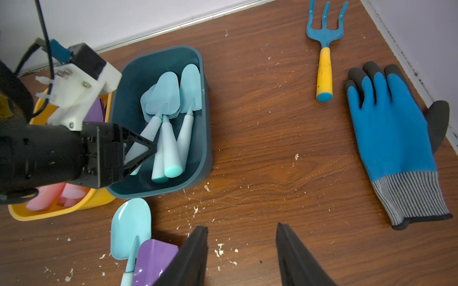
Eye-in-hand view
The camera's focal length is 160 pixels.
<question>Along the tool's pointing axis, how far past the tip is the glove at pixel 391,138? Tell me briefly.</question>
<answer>Approximately 16.4 cm.</answer>
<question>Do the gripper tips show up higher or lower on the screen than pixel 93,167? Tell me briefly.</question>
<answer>The gripper tips are lower in the 2D image.</answer>
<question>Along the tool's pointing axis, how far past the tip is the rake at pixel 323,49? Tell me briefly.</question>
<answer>Approximately 30.0 cm.</answer>
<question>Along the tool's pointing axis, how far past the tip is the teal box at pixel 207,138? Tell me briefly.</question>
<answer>Approximately 15.3 cm.</answer>
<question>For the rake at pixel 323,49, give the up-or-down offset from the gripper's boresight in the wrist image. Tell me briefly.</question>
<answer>Estimate: 10.1 cm up.</answer>
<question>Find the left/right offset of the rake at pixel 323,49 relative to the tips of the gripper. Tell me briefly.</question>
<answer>That's 16.7 cm right.</answer>
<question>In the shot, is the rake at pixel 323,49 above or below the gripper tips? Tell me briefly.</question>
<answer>The rake at pixel 323,49 appears above the gripper tips in the shot.</answer>
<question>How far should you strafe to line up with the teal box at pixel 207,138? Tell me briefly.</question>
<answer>For the teal box at pixel 207,138: 4.7 cm left.</answer>
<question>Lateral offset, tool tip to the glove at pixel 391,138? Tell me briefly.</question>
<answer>Around 23.4 cm right.</answer>
